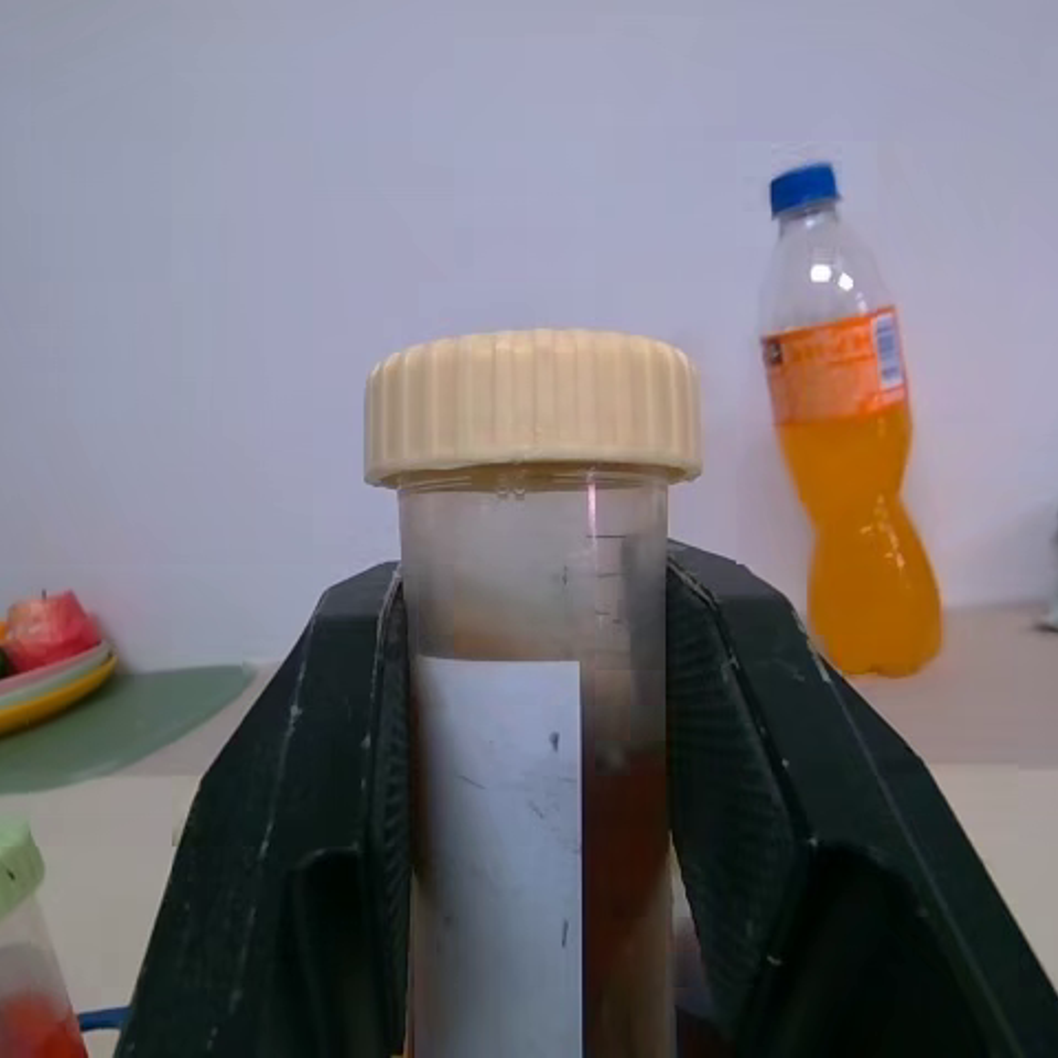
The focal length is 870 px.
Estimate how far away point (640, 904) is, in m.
0.080
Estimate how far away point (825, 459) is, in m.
0.415
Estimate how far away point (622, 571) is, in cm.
7.9
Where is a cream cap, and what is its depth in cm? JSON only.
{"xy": [510, 395], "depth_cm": 7.5}
